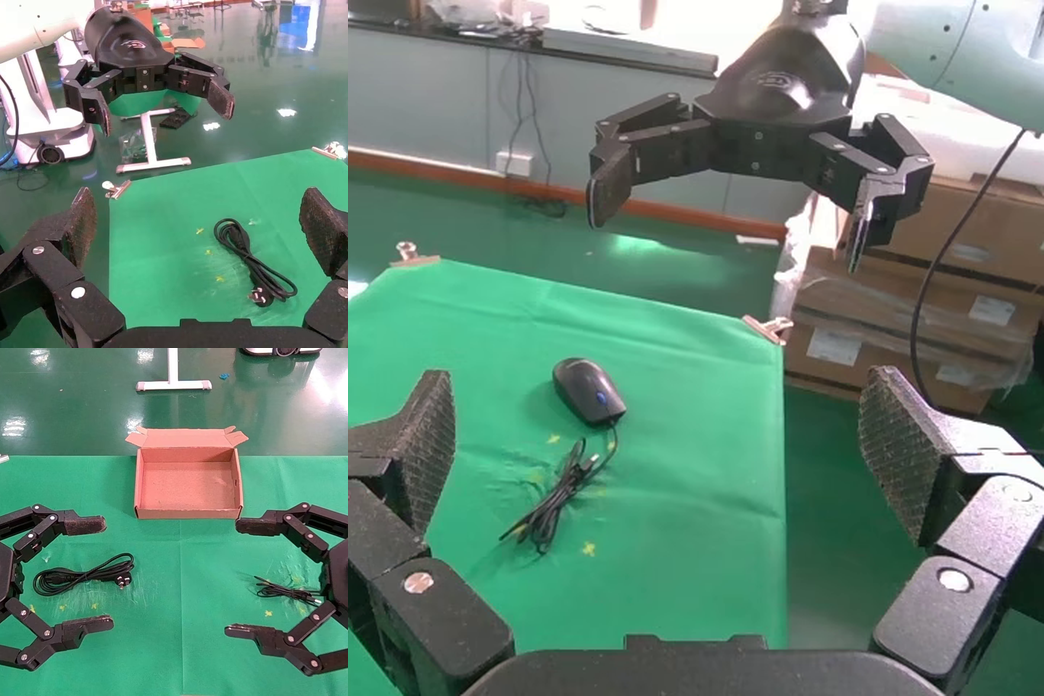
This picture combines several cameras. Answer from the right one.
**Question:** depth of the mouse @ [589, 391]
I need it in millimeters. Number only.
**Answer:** 691

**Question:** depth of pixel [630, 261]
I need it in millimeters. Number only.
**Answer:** 2695

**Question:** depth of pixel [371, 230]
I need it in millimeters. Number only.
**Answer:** 2588

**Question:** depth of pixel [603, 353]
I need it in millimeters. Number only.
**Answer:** 798

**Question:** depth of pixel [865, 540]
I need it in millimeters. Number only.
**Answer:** 1624

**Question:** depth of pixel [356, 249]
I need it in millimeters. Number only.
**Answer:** 2422

